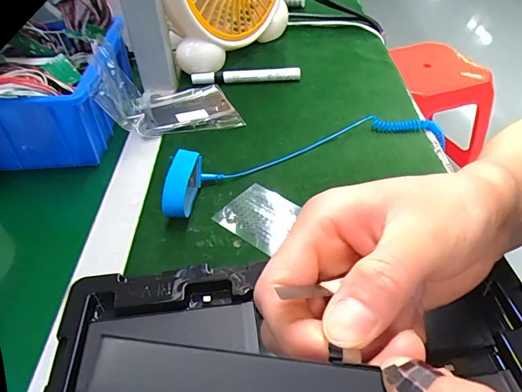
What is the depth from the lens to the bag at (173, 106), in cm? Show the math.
Edge pixels: (93, 62), (245, 124)
Actual size across the line of sight: about 18.5 cm
Apparent size = sqrt((245 - 93)^2 + (124 - 62)^2) = 164 px
Focal length: about 410 px
Distance = focal length * actual size / apparent size = 410 * 18.5 / 164 = 46.2 cm
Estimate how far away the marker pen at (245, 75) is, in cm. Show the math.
Edge pixels: (191, 78), (300, 73)
Actual size across the line of sight: about 14.5 cm
Apparent size = sqrt((300 - 191)^2 + (78 - 73)^2) = 109 px
Distance = focal length * actual size / apparent size = 410 * 14.5 / 109 = 54.5 cm
